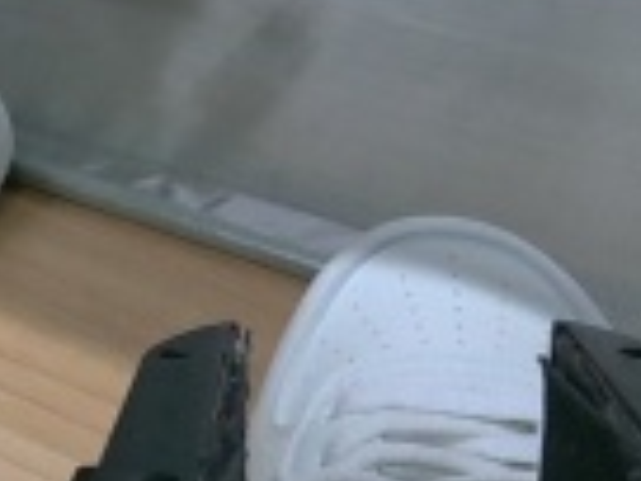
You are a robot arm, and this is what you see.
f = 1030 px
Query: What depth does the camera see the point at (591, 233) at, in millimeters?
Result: 336 millimeters.
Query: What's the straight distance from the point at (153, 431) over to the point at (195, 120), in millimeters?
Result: 323 millimeters.
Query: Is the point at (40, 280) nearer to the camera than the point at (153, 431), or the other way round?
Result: The point at (153, 431).
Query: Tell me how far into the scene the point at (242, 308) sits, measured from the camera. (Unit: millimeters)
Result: 318 millimeters.
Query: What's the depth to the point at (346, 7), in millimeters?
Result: 460 millimeters.
